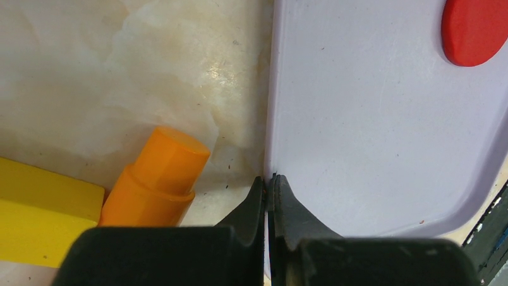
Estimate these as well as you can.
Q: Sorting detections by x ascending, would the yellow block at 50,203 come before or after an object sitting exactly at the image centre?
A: Before
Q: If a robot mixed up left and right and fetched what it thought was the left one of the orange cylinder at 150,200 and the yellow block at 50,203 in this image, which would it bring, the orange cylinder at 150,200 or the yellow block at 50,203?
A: The orange cylinder
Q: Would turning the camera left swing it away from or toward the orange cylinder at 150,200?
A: Toward
